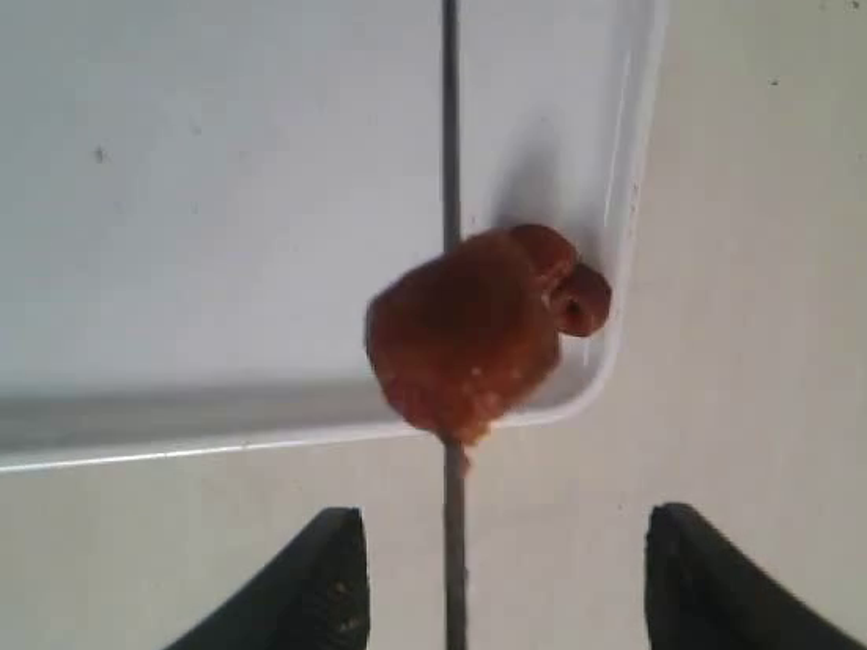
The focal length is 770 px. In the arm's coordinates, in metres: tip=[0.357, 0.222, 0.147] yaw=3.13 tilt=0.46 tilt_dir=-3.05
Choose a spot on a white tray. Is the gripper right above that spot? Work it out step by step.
White tray: pixel (222, 173)
Going straight down, the gripper lands at: (287, 315)
Gap right in the image ~ -0.017 m
Gap up in the image ~ 0.046 m
Image right, in the arm's axes = (cos(yaw), sin(yaw)) = (cos(3.13), sin(3.13)) = (-1.000, 0.012)
Image up, in the arm's axes = (-sin(yaw), cos(yaw)) = (-0.012, -1.000)
Move = gap right * image right + gap up * image up = -0.017 * (-1.000, 0.012) + 0.046 * (-0.012, -1.000) = (0.016, -0.046) m
New position = tip + move = (0.357, 0.222) + (0.016, -0.046) = (0.373, 0.176) m
Length of the move = sqrt(0.016**2 + (-0.046)**2) = 0.049 m
Lined up (within 0.02 m)? 0.049 >= 0.02, so no
